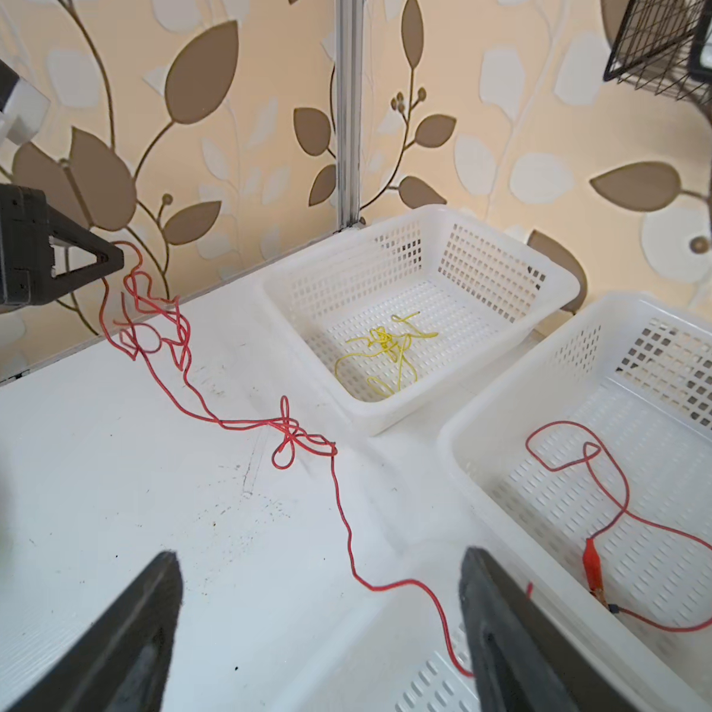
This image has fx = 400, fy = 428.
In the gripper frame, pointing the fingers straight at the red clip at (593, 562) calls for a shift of 248 mm to the right and 238 mm down.
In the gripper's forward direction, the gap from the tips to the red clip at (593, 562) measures 175 mm.
